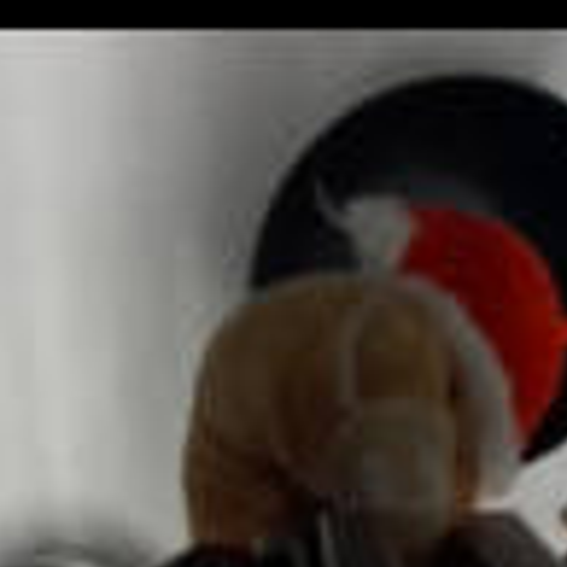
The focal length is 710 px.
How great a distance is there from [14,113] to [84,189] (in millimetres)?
50

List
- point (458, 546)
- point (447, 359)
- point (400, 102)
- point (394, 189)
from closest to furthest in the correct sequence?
point (458, 546)
point (447, 359)
point (400, 102)
point (394, 189)

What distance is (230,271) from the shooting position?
374 millimetres

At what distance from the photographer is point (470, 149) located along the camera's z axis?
0.346 metres

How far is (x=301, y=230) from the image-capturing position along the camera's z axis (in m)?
0.334

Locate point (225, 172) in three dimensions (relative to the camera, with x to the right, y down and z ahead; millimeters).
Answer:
(-31, -55, 374)

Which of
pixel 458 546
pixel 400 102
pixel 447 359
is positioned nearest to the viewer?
pixel 458 546

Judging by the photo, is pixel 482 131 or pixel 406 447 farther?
pixel 482 131

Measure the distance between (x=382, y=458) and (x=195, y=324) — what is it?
256mm

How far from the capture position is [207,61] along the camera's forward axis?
14.71 inches

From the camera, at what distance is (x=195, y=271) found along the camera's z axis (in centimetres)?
37.3

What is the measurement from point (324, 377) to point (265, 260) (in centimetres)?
18.7

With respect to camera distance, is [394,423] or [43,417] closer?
[394,423]

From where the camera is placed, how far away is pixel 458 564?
0.111m

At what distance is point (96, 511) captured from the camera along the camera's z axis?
14.53 inches

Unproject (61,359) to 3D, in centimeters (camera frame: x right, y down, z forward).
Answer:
(-11.8, 4.0, 36.7)

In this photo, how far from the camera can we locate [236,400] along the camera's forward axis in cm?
14.0

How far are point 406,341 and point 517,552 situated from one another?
0.047 m

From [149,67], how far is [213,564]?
0.312 meters

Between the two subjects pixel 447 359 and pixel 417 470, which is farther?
pixel 447 359

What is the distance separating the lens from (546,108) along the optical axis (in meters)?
0.315

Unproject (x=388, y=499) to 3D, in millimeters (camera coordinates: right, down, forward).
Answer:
(18, 38, 121)

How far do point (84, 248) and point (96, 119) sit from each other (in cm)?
6.4
